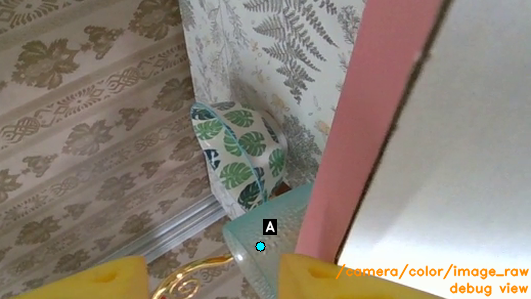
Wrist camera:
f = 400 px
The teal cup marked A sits 18.9 centimetres from the gripper's fingertips.
